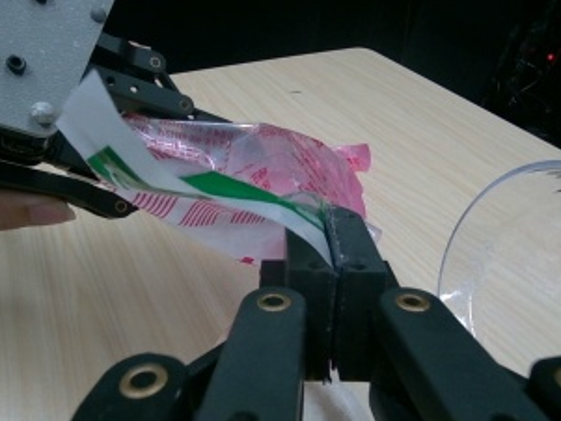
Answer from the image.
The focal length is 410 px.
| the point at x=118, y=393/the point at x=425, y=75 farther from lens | The point at x=425, y=75. |
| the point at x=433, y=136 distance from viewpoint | 0.476 m. |
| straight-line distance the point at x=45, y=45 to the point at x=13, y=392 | 0.202 m. |
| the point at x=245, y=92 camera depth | 0.522 m. |
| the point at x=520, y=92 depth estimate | 1.771 m. |
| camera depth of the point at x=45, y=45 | 0.105 m. |
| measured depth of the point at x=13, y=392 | 0.221 m. |
